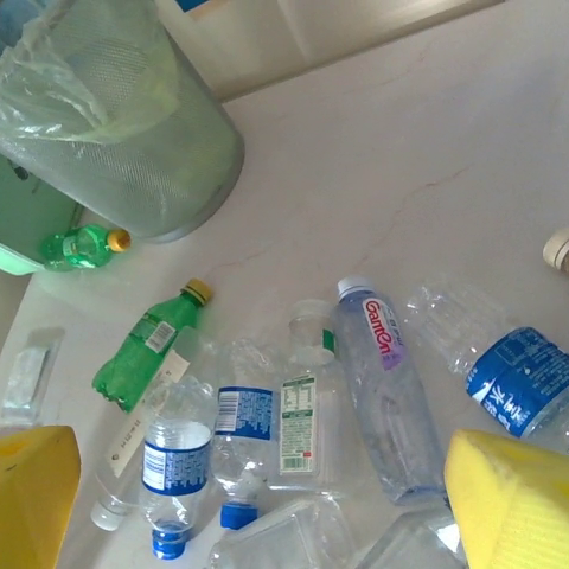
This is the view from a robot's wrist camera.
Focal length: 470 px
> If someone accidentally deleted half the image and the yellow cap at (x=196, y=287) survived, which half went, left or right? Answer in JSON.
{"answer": "right"}
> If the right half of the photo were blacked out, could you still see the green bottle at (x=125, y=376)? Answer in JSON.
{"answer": "yes"}
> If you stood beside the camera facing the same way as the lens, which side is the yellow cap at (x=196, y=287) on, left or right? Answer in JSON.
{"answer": "left"}
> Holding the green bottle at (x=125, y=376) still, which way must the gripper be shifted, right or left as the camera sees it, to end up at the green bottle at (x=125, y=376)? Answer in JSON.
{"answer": "left"}
